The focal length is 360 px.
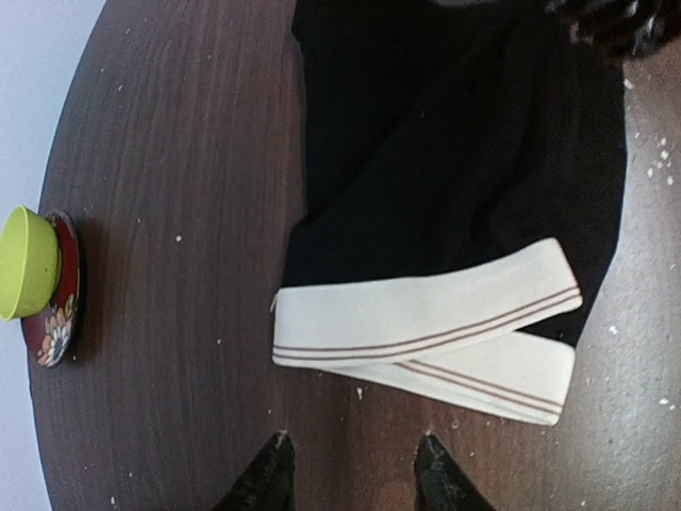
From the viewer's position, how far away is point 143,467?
0.219 m

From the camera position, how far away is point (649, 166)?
0.458ft

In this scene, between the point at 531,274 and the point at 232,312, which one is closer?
the point at 531,274

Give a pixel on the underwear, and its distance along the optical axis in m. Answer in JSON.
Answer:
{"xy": [458, 160], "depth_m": 0.169}

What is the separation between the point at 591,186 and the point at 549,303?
64 millimetres

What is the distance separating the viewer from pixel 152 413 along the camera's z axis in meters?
0.220

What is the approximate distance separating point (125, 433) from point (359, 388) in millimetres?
208

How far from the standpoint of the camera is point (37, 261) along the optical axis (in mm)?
233

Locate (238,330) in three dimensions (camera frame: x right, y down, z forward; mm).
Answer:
(-66, 38, 204)

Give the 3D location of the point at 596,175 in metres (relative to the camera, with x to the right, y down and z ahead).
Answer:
(0.124, -0.046, 0.147)

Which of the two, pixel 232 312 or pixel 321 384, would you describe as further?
pixel 232 312

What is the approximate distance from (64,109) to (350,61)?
435mm

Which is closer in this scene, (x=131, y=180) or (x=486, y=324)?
(x=486, y=324)

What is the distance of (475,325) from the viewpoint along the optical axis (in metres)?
0.154

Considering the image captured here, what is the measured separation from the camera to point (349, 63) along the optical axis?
199 mm

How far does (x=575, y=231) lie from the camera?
0.148 metres

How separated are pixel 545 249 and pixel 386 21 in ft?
0.566

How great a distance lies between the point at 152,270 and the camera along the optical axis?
0.236 meters
